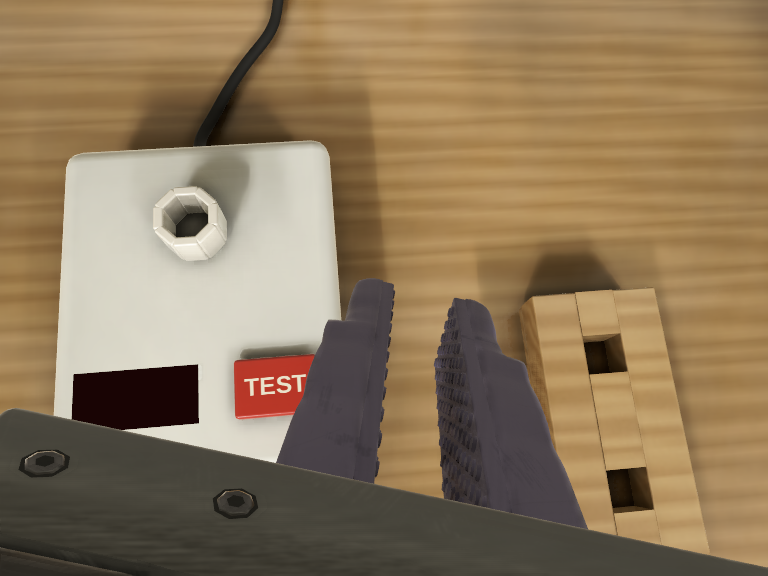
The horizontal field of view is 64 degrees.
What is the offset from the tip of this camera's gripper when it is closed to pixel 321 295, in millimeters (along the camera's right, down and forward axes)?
(-36, -8, 79)

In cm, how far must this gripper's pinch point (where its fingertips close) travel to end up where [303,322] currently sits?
8.7

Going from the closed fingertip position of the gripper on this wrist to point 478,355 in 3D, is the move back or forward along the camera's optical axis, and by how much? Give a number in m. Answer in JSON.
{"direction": "back", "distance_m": 0.042}

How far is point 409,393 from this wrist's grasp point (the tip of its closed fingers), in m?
0.121

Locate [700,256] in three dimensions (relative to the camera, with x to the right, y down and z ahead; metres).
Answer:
(0.168, -0.017, 0.326)

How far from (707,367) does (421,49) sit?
23.1 centimetres

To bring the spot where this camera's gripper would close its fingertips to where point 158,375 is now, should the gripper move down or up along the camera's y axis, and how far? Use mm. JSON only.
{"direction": "down", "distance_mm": 24}

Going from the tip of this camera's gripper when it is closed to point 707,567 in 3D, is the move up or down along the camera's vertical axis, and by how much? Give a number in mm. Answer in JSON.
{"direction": "down", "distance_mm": 22}

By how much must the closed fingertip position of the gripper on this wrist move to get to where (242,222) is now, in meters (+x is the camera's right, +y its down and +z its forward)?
(-0.072, -0.040, 0.086)

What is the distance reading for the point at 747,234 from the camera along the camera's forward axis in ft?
1.086

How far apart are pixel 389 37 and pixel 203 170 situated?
0.146 meters

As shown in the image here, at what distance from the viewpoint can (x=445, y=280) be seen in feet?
1.035

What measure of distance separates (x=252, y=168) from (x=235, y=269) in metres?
0.048

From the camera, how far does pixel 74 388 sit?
0.248 m

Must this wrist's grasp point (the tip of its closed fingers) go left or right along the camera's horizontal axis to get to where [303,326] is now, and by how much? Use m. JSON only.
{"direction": "left", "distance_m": 0.043}

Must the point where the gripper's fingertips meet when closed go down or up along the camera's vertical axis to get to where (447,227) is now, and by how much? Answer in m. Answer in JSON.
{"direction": "up", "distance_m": 0.043}

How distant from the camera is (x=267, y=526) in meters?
0.064

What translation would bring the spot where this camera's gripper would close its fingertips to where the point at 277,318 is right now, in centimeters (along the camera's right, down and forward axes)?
(-5.5, 0.1, 7.5)

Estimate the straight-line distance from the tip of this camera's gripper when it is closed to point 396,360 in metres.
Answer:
0.121

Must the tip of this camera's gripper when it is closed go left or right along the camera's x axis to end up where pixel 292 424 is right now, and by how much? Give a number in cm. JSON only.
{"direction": "left", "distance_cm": 2.4}
